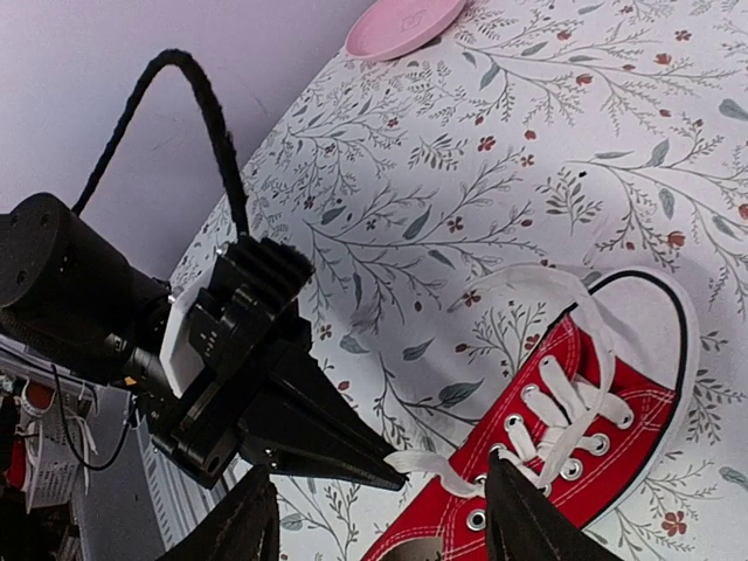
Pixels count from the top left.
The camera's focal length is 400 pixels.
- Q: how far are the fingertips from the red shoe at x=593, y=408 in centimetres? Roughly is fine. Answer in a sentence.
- The gap between the jaw tips and the red shoe at x=593, y=408 is about 11 centimeters.
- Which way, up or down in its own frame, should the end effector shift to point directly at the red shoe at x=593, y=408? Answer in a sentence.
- In the tool frame, the vertical direction toward the red shoe at x=593, y=408 is down.
